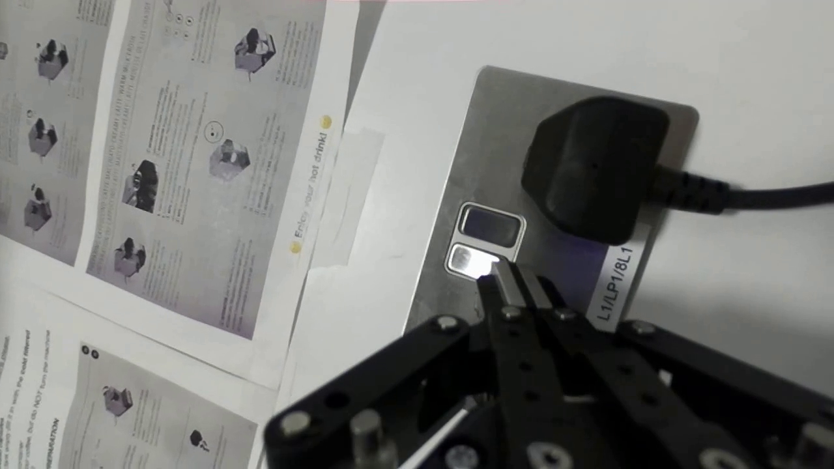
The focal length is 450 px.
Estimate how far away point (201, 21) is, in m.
0.229
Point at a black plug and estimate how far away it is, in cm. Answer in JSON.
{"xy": [597, 142], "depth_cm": 15.5}
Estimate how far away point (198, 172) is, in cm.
23.5
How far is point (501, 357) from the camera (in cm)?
9.8
